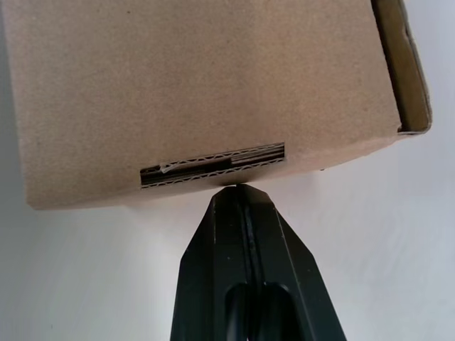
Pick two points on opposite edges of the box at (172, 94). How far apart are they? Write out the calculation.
Real size ≈ 9.9 cm
Edges: (15, 106), (423, 75)
Size in pixels = sqrt((423 - 15)^2 + (106 - 75)^2) = 409 px
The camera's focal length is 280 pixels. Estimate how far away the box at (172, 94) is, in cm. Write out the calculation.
Depth = focal length * real size / size in pixels = 280 * 9.9 / 409 = 6.8 cm
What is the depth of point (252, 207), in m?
0.069
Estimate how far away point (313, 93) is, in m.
0.064
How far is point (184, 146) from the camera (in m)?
0.061
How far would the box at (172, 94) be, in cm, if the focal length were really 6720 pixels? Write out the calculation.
Depth = focal length * real size / size in pixels = 6720 * 9.9 / 409 = 162.7 cm
